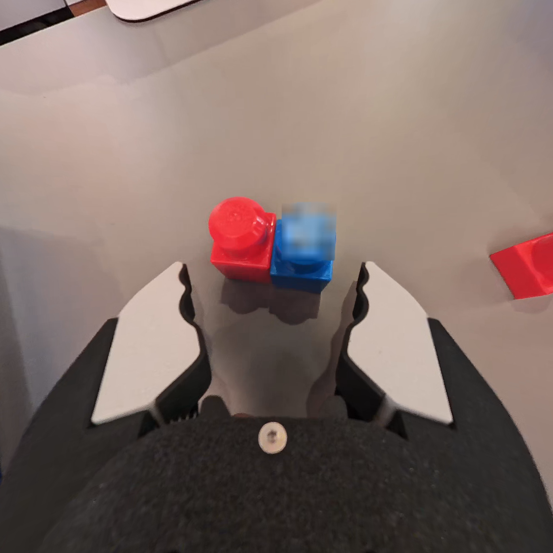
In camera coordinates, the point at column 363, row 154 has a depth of 18 cm.
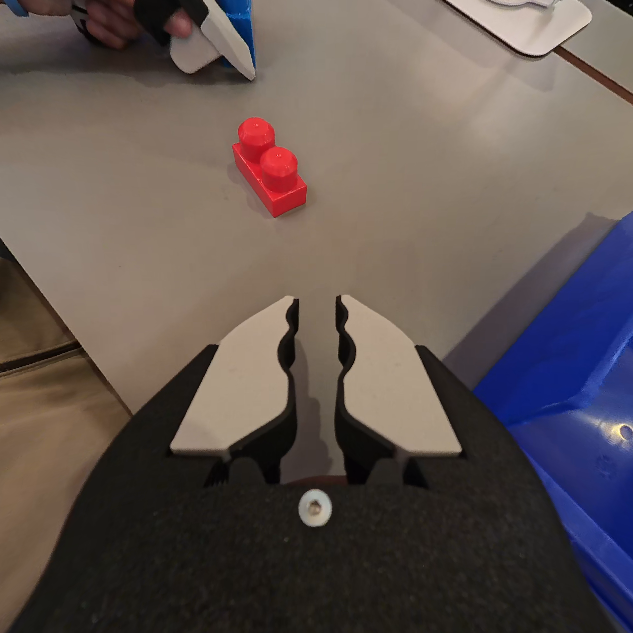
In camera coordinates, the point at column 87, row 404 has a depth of 18 cm.
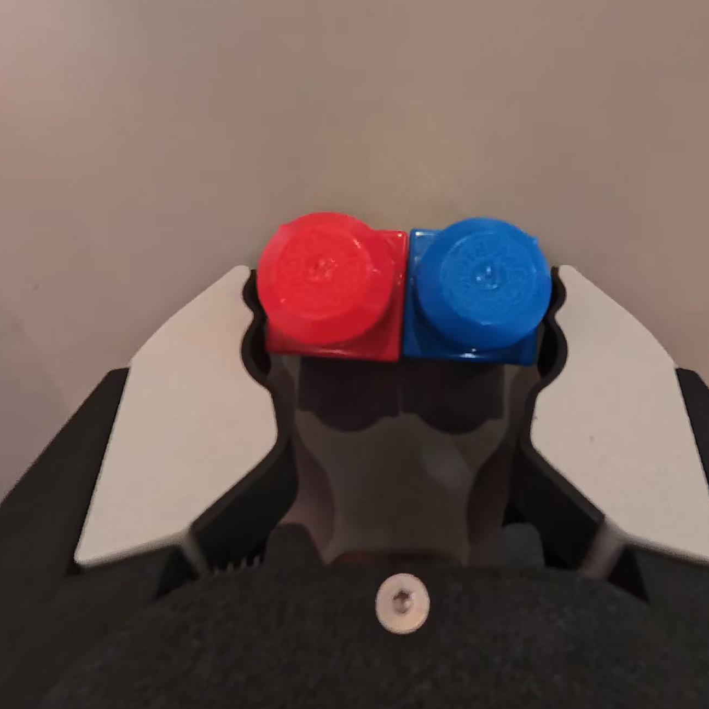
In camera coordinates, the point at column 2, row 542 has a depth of 7 cm.
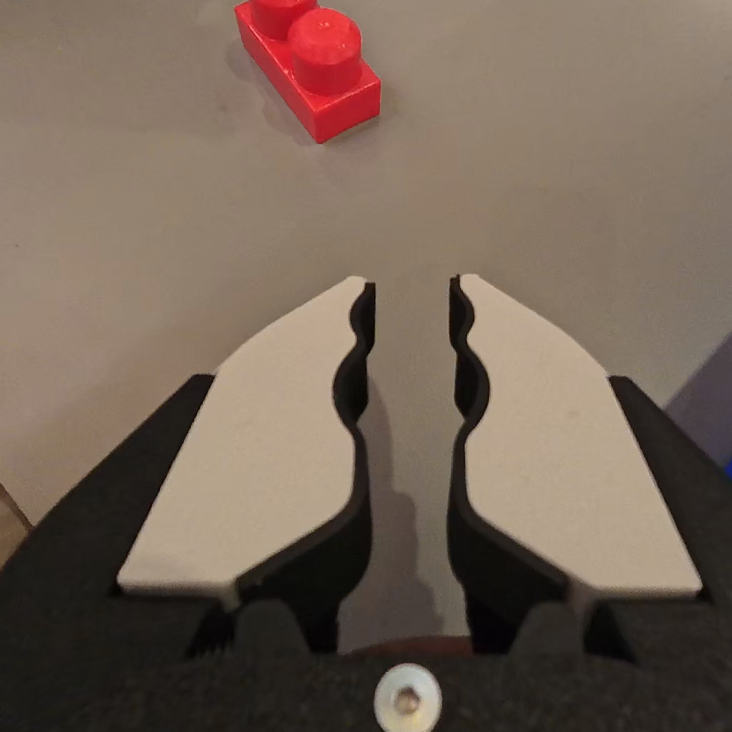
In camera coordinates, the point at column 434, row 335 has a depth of 20 cm.
